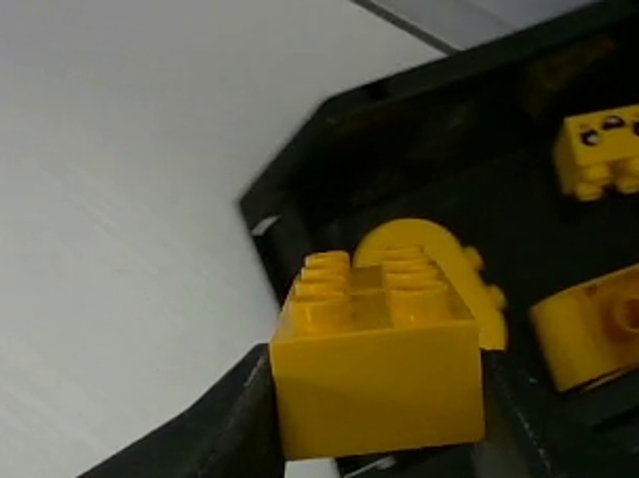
(1) If I'm looking through this camera, how far away is the yellow plastic brick at (376, 348) (inches)? Roughly is fine. Leave out the unit.
Solution: 5
(2) The rounded yellow block at (623, 321) and pixel (521, 472): distance (inches)? Roughly is fine. Leave out the unit.
Solution: 8
(3) depth of the rounded yellow block at (623, 321)
(in inches) Roughly is fine. Leave out the unit.
Solution: 11
(4) Is it pixel (441, 180) or pixel (521, 472) that's closer to the camera?
Solution: pixel (521, 472)
(5) Which one is farther, camera-wise: pixel (165, 386) or pixel (534, 28)?
Solution: pixel (165, 386)
(6) Say the depth of pixel (296, 373). (in inches) Roughly is fine. Leave out the unit.
Solution: 5
(7) Is pixel (180, 140) less than 30 inches from the camera? Write 1 for yes and 0 for no.
Solution: 1
(8) Report the depth value at pixel (207, 51). (in inches) Roughly is fine. Leave out the unit.
Solution: 14
